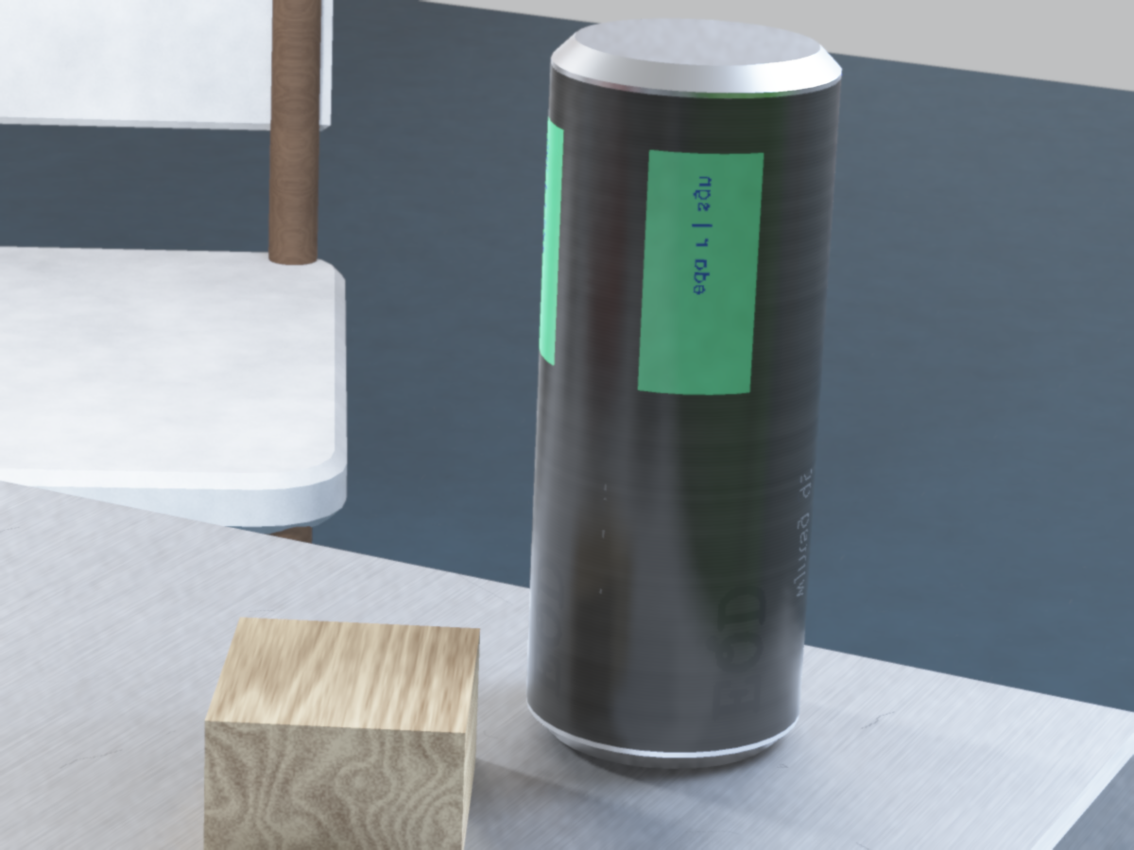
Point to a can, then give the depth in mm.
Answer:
[679, 386], 598 mm

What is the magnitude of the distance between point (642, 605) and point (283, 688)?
0.07 m

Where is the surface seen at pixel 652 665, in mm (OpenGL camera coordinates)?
(16, -44, -615)

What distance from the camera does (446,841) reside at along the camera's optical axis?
577mm

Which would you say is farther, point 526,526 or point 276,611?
point 526,526

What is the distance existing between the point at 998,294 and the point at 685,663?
3.14 meters

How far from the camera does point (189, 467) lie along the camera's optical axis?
1.55m

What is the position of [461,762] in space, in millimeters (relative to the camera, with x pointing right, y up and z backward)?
(-18, -58, -572)

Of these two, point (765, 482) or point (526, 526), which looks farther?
point (526, 526)

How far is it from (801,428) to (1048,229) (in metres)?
3.45

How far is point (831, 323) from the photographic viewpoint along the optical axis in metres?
3.57

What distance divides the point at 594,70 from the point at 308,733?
12.8cm

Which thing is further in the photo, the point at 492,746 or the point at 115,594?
the point at 115,594

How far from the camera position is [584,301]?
60.2 cm

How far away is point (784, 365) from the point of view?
605mm

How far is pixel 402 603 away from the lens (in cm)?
70.4

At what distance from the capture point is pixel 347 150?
4271mm

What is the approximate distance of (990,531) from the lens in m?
2.93
